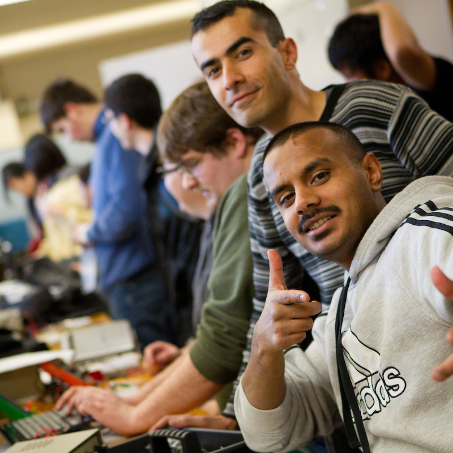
Seen from the camera, the white paper at x=15, y=363 lies at a depth of 2.4 m.
Seen from the camera, the man wearing eyeglasses at x=229, y=278 lies at a depth of 2.1 m.
Seen from the camera, the man with short dark hair at x=161, y=206 lies at a depth of 3.2 m.
Seen from the camera, the blue jacket lies at a depth of 3.4 m.
Seen from the camera, the green sweater lies at a depth of 2.1 m.
